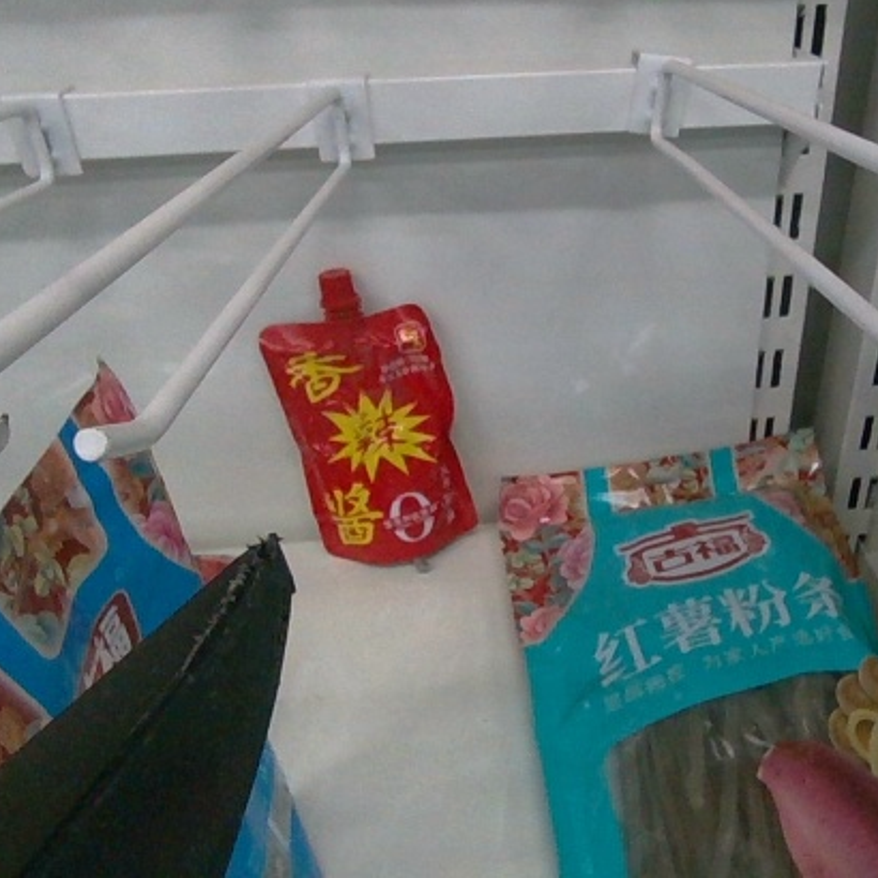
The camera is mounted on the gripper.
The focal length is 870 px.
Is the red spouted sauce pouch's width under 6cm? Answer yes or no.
no

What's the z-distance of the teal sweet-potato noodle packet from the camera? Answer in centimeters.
37.4cm

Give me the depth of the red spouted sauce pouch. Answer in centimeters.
48.3cm

